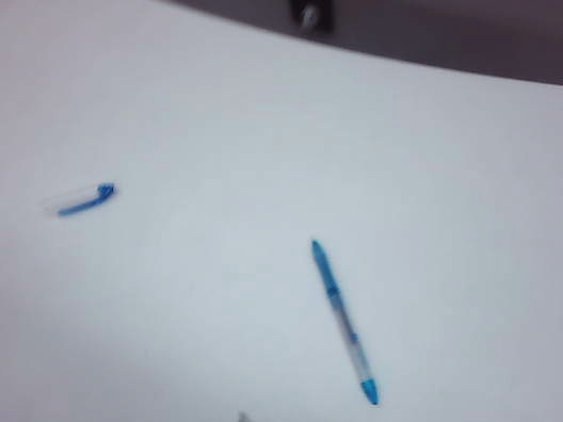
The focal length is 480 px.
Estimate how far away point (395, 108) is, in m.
0.433
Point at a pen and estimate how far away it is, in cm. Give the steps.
Location: (342, 320)
Endpoints: (314, 239), (376, 405)
Apparent size = √((376 − 314)² + (405 − 239)²) = 177 px
Actual size ≈ 13.7 cm
Distance = focal length × actual size / apparent size = 480 × 13.7 / 177 = 37.2 cm
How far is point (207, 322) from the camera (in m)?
0.382
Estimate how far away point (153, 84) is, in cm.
46.9
